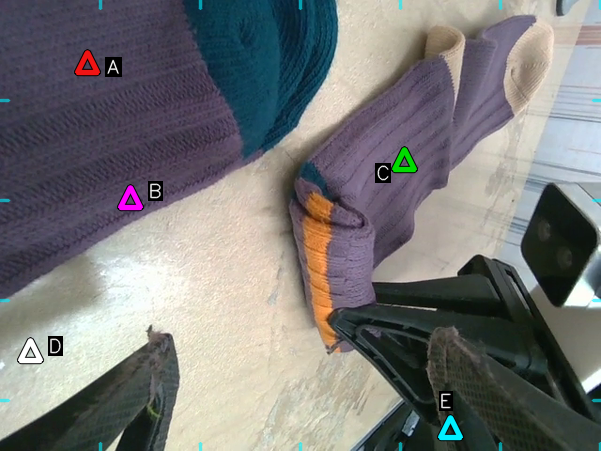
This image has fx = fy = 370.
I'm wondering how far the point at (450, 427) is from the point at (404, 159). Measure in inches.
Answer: approx. 5.3 inches
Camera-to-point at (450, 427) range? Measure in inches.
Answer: approx. 3.3 inches
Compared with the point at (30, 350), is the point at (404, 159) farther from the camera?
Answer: yes
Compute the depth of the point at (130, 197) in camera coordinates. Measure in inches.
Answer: approx. 3.4 inches
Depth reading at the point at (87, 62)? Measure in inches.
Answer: approx. 2.9 inches
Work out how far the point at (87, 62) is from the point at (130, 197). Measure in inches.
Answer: approx. 1.2 inches
